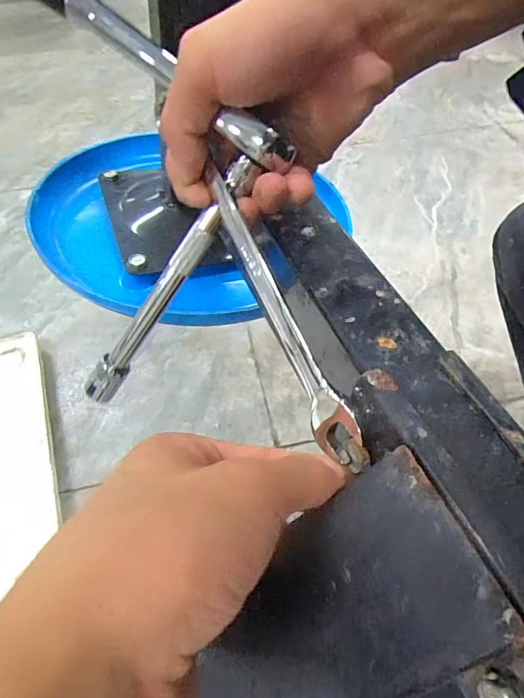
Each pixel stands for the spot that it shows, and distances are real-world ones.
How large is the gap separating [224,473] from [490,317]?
764mm

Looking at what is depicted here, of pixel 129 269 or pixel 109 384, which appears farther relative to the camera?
pixel 129 269

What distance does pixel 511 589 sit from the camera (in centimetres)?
12.1

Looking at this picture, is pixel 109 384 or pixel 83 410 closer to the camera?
pixel 109 384

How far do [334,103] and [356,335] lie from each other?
10.0 cm

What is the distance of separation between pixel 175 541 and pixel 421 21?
199mm

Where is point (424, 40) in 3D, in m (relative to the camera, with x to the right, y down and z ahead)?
(0.065, -0.124, 0.176)

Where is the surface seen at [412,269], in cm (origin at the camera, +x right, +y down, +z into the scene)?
(29.6, -15.6, 86.0)

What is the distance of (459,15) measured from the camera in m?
0.172

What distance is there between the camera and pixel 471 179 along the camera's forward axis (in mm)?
1015

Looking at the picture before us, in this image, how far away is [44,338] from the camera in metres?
0.785

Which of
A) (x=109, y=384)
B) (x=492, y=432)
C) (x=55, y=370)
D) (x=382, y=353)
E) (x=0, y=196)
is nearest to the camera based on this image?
(x=492, y=432)

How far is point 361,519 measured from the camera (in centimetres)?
14.6

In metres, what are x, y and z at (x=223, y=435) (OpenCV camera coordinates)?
(-0.056, 0.126, 0.640)

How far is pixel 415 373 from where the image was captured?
170 millimetres

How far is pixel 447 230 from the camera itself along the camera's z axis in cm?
91.8

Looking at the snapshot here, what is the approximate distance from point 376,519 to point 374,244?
85.5cm

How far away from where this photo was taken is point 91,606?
8.2 centimetres

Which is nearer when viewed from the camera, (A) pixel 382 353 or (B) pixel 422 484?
(B) pixel 422 484

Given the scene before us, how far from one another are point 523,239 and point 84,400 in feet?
2.034

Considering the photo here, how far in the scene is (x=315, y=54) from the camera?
0.553ft

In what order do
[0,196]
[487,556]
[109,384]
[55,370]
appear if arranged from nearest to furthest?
[487,556], [109,384], [55,370], [0,196]

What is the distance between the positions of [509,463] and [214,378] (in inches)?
23.23
